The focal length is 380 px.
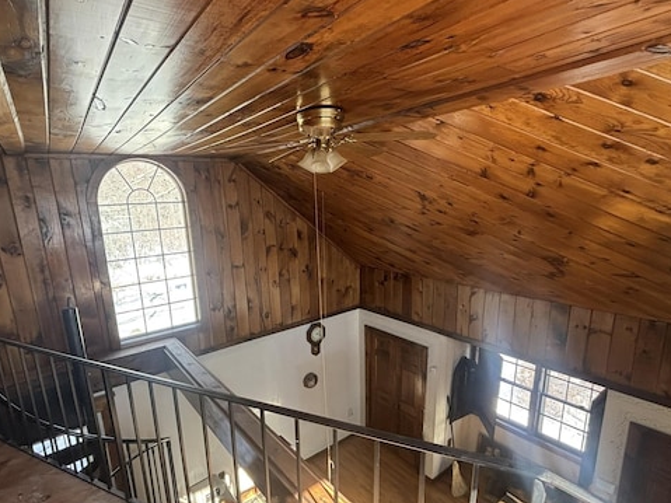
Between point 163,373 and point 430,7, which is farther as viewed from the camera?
point 163,373

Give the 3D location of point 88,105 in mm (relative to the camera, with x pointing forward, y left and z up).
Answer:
(1464, 970, 566)

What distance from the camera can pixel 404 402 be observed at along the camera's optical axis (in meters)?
5.31

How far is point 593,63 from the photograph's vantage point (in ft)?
3.89

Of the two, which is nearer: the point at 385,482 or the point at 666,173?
the point at 666,173

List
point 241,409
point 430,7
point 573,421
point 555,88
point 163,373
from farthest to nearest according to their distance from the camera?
point 573,421
point 163,373
point 241,409
point 555,88
point 430,7

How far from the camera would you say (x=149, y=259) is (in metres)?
3.75

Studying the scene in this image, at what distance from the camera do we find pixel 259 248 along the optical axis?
4.46 meters

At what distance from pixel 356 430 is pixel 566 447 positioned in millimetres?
4503

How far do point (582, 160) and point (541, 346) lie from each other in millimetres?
2626

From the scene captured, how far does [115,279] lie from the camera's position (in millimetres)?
3560

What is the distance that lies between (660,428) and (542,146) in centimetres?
301

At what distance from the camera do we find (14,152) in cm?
274

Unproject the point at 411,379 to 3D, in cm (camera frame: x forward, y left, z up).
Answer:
(516, -99, -173)

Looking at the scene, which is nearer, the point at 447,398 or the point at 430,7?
the point at 430,7

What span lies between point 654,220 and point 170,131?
2507 mm

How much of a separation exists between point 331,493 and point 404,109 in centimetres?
196

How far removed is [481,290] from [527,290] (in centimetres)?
57

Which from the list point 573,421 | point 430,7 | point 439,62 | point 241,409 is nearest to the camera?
point 430,7

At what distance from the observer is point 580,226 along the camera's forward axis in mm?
2396

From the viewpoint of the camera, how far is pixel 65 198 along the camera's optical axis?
320 centimetres

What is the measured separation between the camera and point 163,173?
149 inches

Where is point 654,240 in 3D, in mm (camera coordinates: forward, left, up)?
(2217, -1663, 44)
